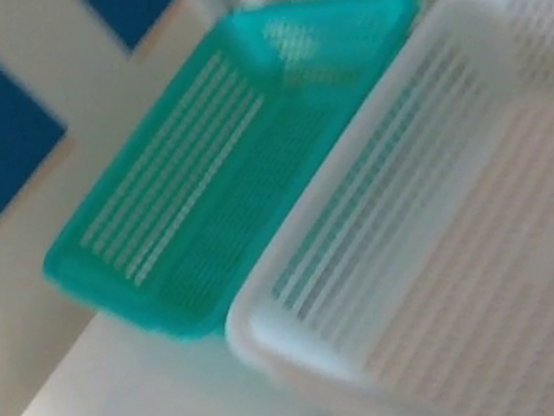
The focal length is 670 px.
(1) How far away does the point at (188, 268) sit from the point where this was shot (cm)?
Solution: Somewhere near 66.4 centimeters.
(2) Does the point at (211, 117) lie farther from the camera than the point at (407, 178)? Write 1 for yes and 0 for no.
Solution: 1
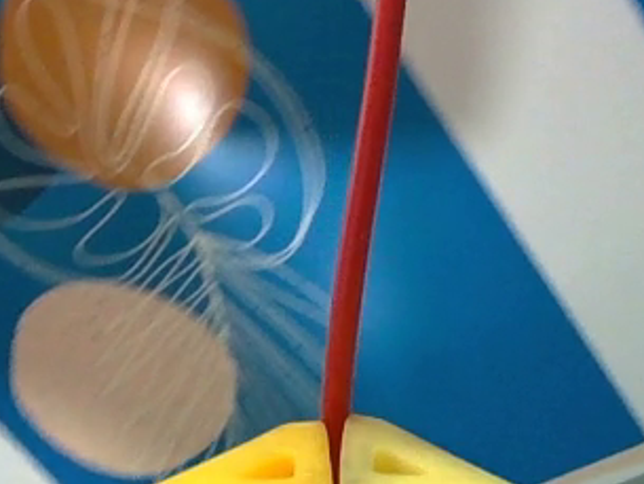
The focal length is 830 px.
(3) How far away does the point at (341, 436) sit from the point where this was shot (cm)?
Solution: Somewhere near 8.8 centimeters.
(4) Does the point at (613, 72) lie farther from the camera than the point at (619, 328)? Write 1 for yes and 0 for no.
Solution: 0
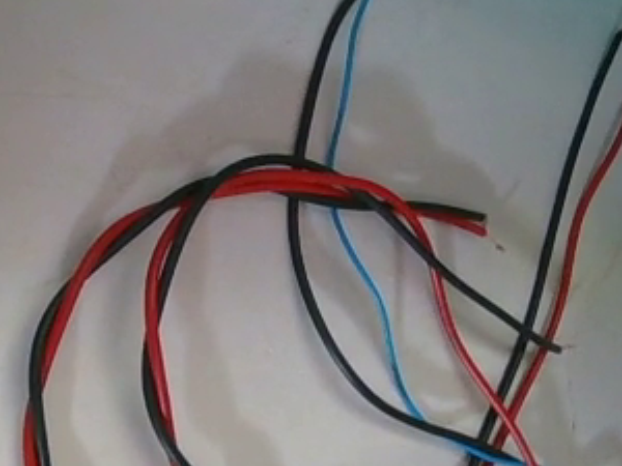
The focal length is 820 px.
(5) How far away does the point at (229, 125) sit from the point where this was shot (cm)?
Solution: Somewhere near 23.7 centimeters.
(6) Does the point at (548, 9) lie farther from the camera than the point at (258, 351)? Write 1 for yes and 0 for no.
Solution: 1
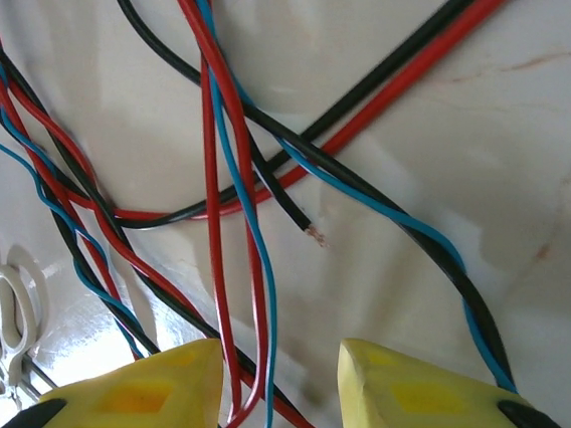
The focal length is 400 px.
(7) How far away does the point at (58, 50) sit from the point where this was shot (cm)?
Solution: Somewhere near 13.2 centimeters.
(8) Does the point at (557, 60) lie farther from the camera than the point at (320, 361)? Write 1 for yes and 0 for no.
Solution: 0
